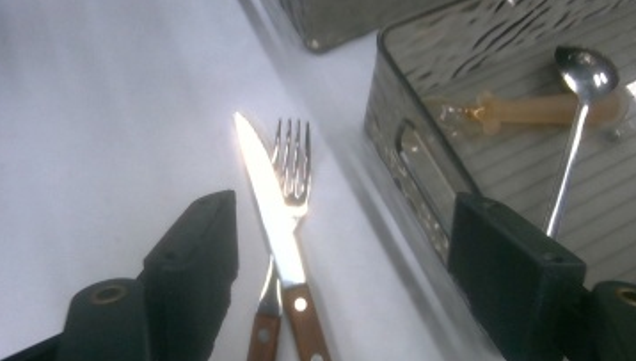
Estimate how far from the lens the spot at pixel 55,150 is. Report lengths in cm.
23.0 centimetres
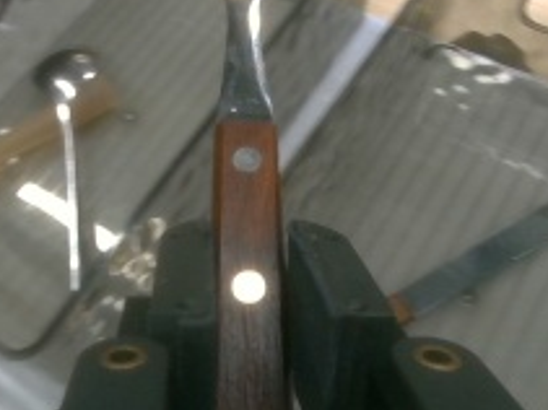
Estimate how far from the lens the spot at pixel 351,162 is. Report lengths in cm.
27.8 centimetres
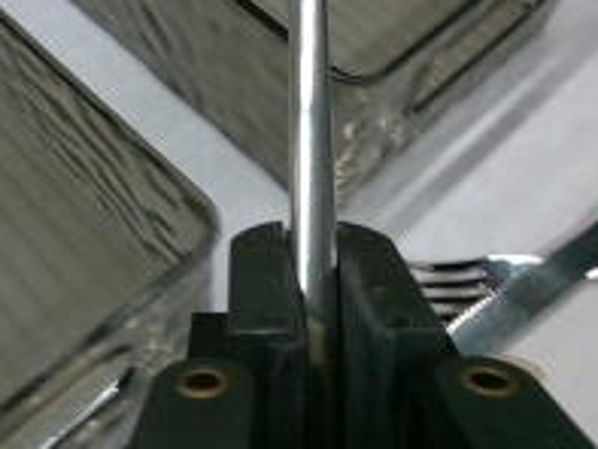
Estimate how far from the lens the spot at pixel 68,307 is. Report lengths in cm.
22.0 centimetres
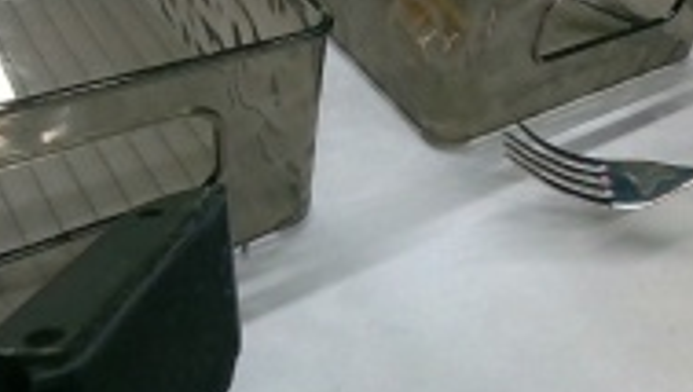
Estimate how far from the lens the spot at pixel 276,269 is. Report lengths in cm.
24.8 centimetres
